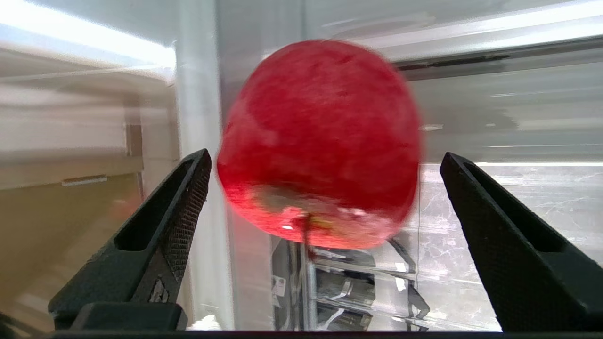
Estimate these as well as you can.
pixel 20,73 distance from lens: 0.291 metres
